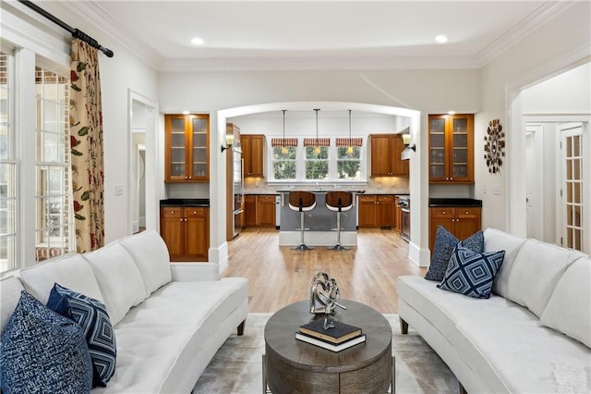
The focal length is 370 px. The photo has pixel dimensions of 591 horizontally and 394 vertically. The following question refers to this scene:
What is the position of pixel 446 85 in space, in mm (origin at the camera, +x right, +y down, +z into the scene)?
(2245, -1655, 5457)

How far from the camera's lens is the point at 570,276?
199cm

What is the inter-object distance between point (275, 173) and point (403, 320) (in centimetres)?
766

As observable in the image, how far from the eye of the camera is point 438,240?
10.2ft

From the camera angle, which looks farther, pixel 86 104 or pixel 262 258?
pixel 262 258

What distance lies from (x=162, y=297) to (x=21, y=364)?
138cm

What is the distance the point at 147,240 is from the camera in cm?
293

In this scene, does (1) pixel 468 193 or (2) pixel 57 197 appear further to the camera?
(1) pixel 468 193

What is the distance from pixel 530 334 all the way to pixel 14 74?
13.2 ft

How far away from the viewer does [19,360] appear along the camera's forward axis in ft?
4.21

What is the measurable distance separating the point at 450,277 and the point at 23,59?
12.3 feet

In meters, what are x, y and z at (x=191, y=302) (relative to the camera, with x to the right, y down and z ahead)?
(-0.70, 0.72, 2.49)

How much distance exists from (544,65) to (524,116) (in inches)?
52.3

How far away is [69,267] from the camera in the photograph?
76.9 inches

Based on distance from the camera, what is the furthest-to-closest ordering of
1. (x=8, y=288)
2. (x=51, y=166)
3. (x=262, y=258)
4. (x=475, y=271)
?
(x=262, y=258), (x=51, y=166), (x=475, y=271), (x=8, y=288)

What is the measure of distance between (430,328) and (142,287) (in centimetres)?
200

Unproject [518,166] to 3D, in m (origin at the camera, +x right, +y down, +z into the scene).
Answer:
(2.87, -0.39, 4.71)

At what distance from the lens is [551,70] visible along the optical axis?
3826 millimetres

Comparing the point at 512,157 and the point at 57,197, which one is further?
the point at 512,157

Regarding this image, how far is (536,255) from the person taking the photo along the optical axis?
235 centimetres

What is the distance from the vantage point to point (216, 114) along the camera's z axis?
5.52 m

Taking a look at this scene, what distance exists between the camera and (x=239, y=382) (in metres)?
2.33

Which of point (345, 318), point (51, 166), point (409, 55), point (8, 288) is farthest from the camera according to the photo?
point (409, 55)
